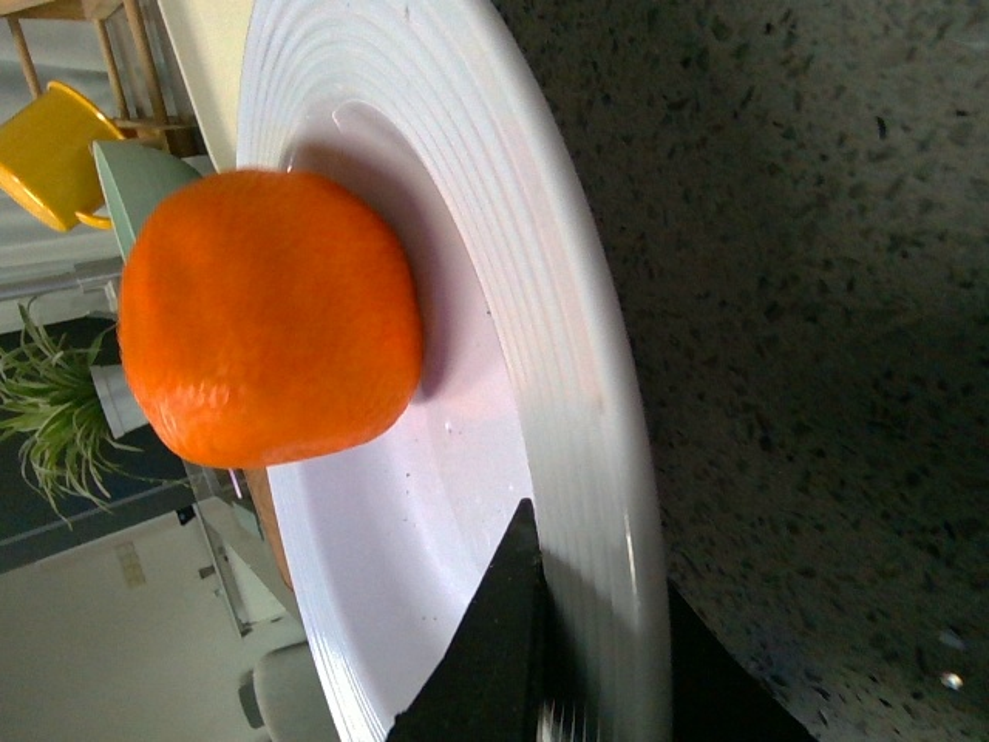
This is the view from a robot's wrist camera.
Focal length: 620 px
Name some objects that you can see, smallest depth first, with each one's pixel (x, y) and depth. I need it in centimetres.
- orange fruit: [266, 317], 12.4 cm
- light green bowl: [133, 176], 31.0 cm
- yellow mug: [47, 161], 37.6 cm

